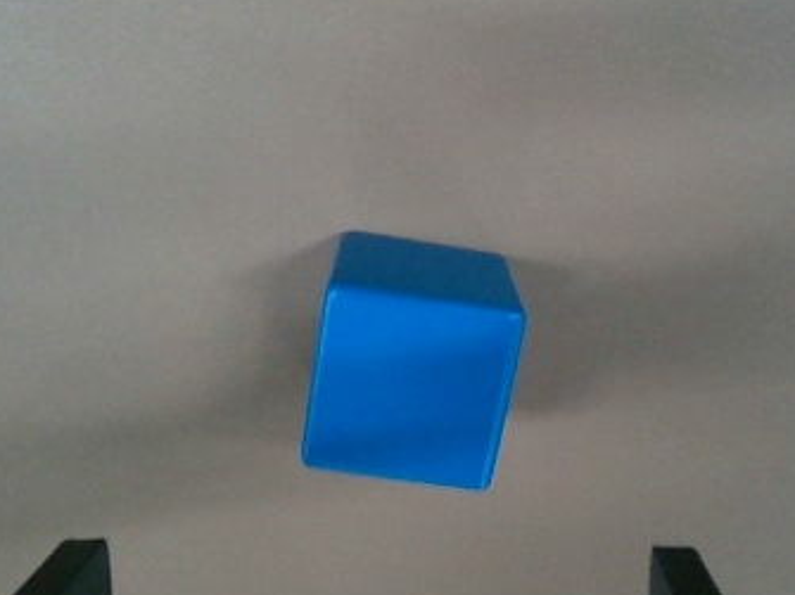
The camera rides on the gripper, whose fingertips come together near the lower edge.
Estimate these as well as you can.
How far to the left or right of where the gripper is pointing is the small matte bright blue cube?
Roughly 0.4 centimeters to the right.
